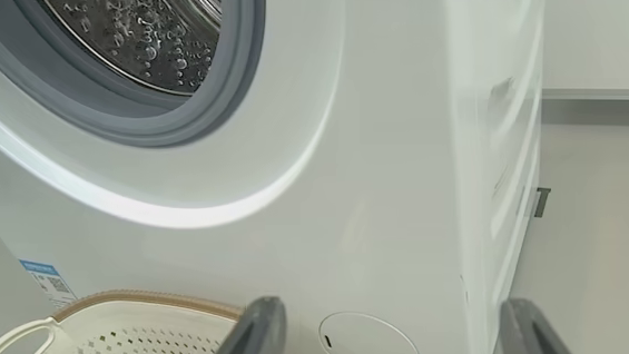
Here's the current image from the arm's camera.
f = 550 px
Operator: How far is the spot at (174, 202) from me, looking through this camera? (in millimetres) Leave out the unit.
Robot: 551
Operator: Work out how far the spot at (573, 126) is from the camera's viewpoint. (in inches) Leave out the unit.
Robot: 40.8
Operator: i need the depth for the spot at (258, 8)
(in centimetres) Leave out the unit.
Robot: 42.2
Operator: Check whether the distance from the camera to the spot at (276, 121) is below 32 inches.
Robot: yes
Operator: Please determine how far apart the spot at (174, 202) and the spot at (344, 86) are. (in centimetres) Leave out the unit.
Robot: 23.9
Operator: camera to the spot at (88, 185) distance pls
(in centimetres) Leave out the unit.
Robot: 59.2
